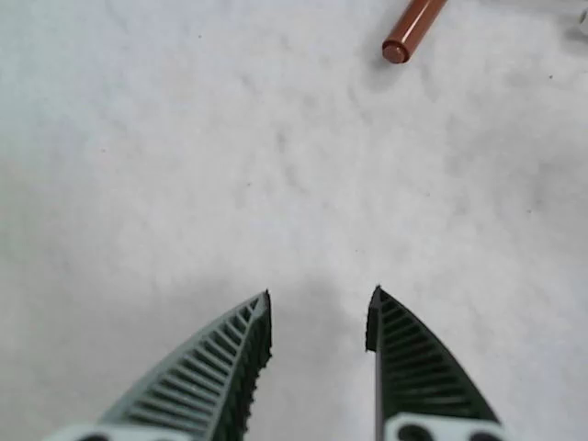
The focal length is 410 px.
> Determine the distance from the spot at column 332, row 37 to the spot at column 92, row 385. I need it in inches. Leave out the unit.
6.2
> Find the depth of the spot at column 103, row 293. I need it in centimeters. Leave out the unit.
14.9
